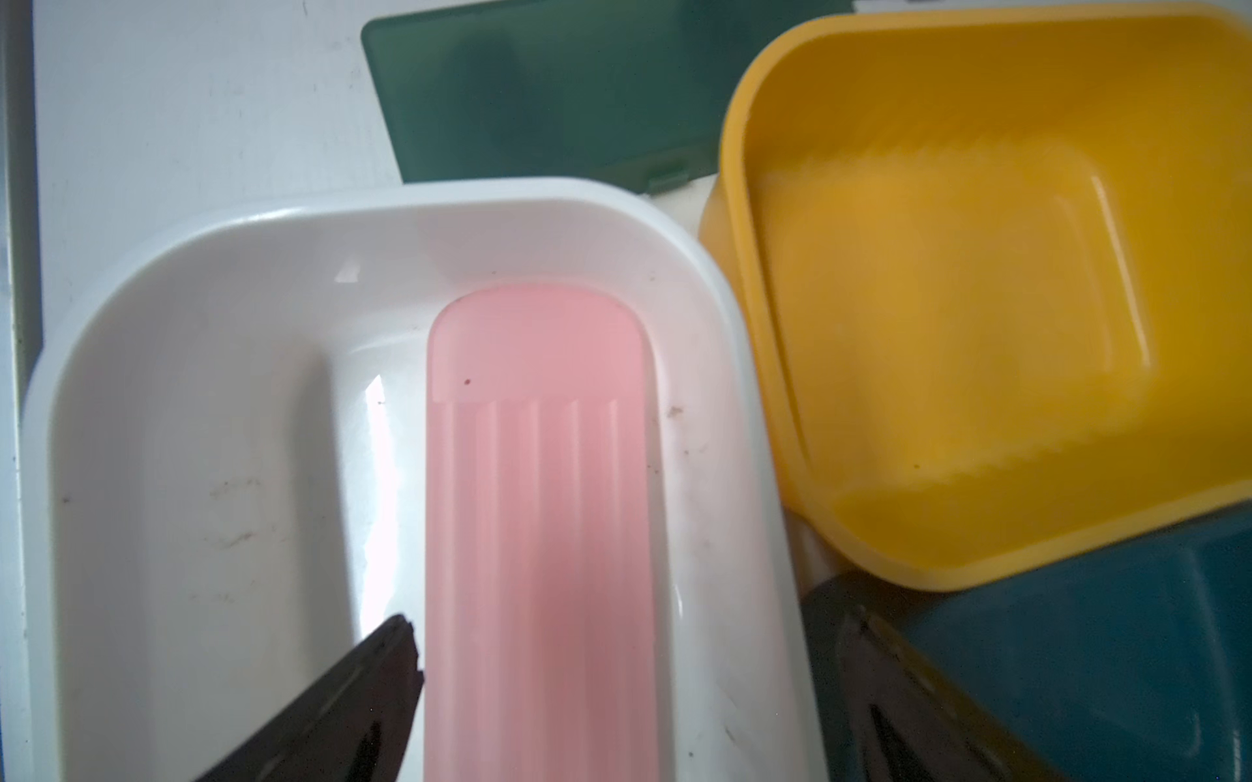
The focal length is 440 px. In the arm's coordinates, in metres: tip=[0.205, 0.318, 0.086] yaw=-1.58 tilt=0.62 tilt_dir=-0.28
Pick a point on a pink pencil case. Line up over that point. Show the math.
Pink pencil case: pixel (542, 541)
Where the gripper would land: (598, 569)
Error right in the picture: about -0.019 m
Error up in the picture: about 0.009 m
Picture right, in the arm's axes = (cos(yaw), sin(yaw)) = (cos(-1.58), sin(-1.58)) = (-0.009, -1.000)
Picture up, in the arm's axes = (-sin(yaw), cos(yaw)) = (1.000, -0.009)
Move = error right * picture right + error up * picture up = -0.019 * (-0.009, -1.000) + 0.009 * (1.000, -0.009) = (0.009, 0.019) m
New position = tip + move = (0.205, 0.318) + (0.009, 0.019) = (0.214, 0.337) m
Distance to move = sqrt(0.009^2 + 0.019^2) = 0.021 m
Lined up before the move (within 0.02 m)? 0.021 >= 0.02, so no
